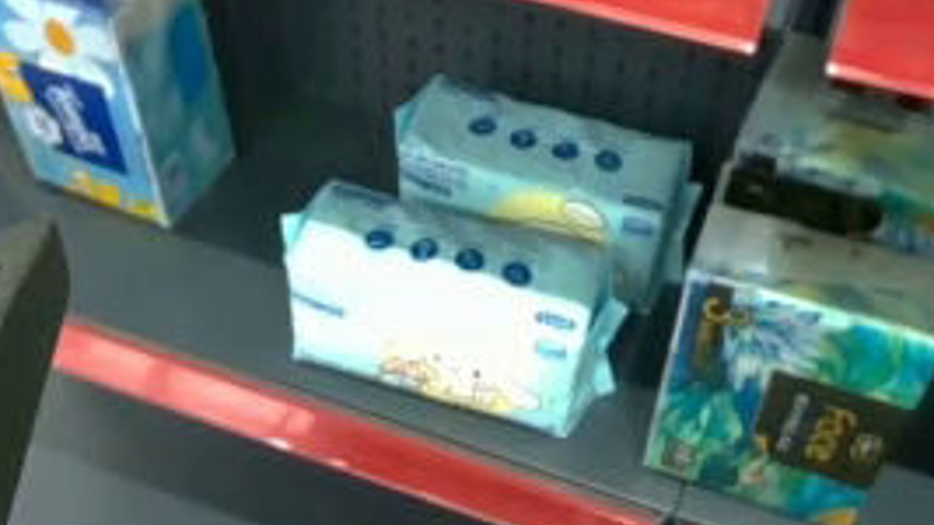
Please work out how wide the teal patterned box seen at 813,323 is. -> Roughly 12.8 cm.
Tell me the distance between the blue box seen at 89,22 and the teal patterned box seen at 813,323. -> Roughly 47.6 cm.
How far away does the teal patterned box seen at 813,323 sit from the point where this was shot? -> Roughly 57.6 cm.
